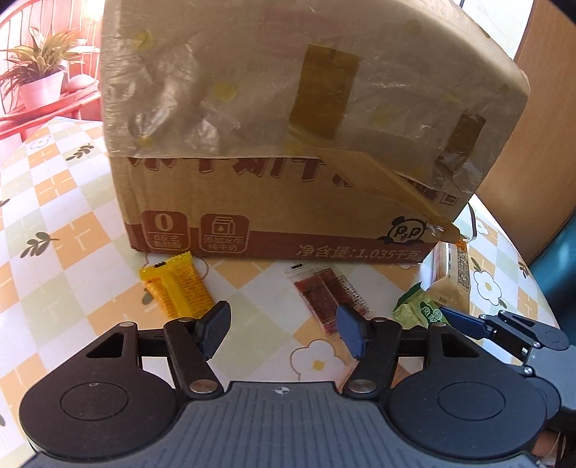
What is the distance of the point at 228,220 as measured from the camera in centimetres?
18.6

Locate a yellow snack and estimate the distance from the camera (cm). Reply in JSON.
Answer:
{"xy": [176, 284], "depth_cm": 18.3}

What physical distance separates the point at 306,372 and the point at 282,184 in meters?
0.13

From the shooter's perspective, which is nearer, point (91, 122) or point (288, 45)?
point (288, 45)

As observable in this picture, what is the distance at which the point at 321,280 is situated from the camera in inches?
8.89

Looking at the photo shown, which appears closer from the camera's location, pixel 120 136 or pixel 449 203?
pixel 120 136

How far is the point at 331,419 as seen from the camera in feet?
0.16

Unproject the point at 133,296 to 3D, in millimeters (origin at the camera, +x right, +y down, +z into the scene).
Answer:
(-115, 40, 180)

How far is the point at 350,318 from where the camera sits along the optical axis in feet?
0.37

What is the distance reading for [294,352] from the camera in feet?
0.60

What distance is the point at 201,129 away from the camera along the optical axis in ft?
0.42

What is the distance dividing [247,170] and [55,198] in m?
0.24

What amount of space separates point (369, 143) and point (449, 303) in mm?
179

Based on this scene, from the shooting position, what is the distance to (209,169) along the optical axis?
152mm

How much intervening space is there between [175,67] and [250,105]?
0.04m

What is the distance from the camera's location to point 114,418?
0.137ft

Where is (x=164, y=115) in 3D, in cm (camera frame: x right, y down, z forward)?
(-6.3, -6.7, 12.0)

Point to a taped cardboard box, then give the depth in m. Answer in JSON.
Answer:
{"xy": [288, 126], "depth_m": 0.135}

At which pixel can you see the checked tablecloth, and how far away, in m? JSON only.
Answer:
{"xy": [65, 223], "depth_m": 0.204}

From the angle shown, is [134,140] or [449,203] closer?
[134,140]
